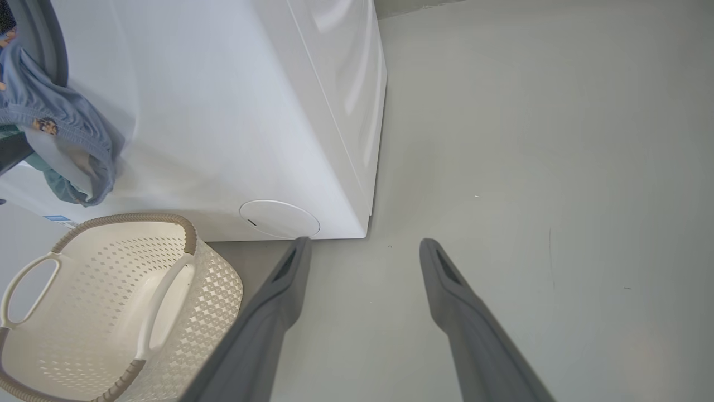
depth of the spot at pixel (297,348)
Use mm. 340
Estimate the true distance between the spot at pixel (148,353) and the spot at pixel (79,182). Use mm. 178
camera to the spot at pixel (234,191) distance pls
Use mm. 305
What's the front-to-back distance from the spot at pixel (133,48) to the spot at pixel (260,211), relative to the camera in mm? 164
